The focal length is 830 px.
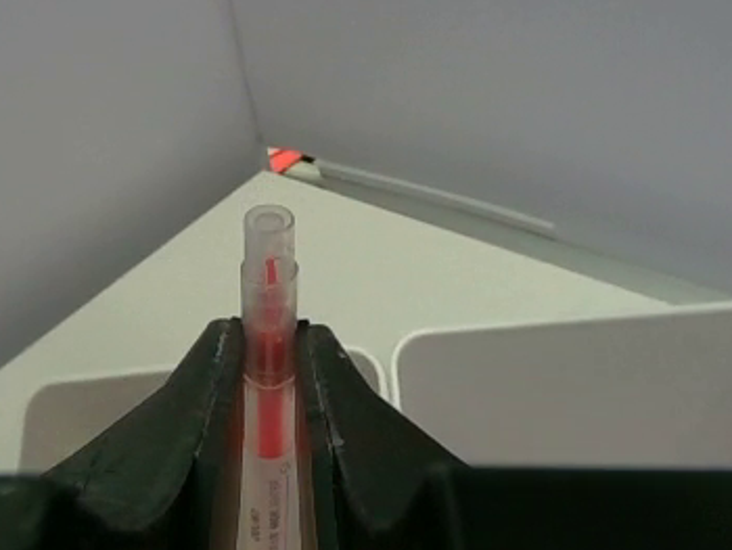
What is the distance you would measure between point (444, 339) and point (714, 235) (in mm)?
248

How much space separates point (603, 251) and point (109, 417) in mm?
302

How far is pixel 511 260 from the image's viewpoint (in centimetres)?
43.4

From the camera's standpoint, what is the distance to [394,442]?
91mm

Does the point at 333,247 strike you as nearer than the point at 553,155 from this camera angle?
No

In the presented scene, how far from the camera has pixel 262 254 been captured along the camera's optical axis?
0.14 meters

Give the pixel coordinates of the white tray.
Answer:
(609, 339)

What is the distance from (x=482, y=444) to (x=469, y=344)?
0.03m

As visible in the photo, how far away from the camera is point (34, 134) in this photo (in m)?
0.43

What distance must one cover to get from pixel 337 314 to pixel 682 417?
22.3 centimetres

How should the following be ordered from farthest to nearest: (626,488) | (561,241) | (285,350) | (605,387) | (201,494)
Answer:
(561,241) → (605,387) → (285,350) → (201,494) → (626,488)

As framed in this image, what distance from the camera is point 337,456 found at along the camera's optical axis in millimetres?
86

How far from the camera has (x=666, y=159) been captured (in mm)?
393

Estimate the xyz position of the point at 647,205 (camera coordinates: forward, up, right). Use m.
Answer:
(0.416, 0.034, 0.135)

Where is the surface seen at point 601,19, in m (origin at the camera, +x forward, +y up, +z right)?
(0.367, 0.112, 0.102)

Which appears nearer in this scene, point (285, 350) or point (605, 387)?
point (285, 350)

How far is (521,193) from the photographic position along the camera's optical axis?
1.517ft

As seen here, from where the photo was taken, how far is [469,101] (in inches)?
17.48

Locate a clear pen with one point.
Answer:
[268, 277]
